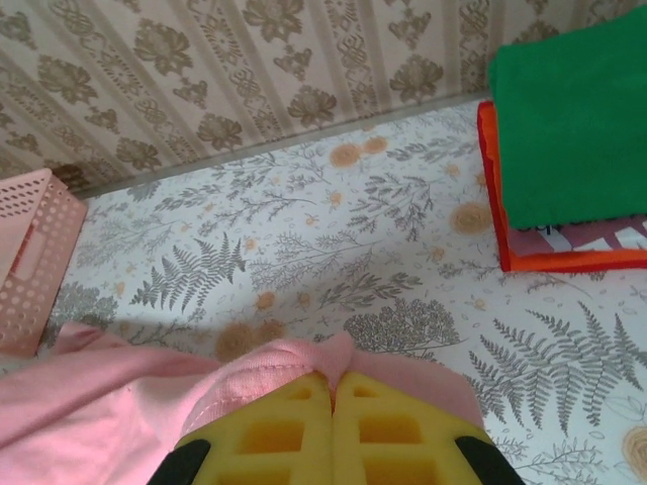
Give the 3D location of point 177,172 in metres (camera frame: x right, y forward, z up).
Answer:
(-0.228, 0.602, 0.107)

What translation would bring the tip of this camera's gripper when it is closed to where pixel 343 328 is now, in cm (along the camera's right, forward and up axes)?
(1.5, 29.9, -5.0)

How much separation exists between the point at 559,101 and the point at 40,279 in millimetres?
623

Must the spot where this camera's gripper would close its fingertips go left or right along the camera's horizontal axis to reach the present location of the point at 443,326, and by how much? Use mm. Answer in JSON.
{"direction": "right", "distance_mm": 107}

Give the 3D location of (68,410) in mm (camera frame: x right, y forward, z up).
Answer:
(-216, 327, -141)

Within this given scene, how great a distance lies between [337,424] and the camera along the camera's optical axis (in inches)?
2.65

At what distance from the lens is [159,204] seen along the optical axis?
563 mm

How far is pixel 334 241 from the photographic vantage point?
447 mm

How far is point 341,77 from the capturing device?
0.500m

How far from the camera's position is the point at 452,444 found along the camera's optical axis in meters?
0.061

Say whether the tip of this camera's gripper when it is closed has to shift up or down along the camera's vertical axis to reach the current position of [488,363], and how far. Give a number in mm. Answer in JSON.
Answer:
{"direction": "down", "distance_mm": 69}

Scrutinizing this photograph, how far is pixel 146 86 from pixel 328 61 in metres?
0.235

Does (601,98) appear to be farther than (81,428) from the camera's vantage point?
Yes

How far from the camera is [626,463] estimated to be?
28.1 cm

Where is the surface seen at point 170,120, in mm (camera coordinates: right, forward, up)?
(-219, 550, 170)

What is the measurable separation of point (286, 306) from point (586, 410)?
0.279 metres

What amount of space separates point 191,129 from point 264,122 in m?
0.106

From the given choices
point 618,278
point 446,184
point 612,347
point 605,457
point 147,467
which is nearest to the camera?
point 147,467

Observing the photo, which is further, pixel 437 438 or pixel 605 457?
pixel 605 457

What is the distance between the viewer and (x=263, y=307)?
430mm

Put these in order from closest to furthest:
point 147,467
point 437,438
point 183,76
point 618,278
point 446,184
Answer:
point 437,438 → point 147,467 → point 618,278 → point 446,184 → point 183,76

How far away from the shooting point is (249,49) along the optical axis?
0.465 m

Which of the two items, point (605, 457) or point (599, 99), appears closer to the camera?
point (605, 457)

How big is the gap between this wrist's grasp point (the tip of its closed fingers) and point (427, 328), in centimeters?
29.5

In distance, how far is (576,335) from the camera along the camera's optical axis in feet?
1.083

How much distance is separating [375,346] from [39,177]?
0.519 m

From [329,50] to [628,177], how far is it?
0.337 meters
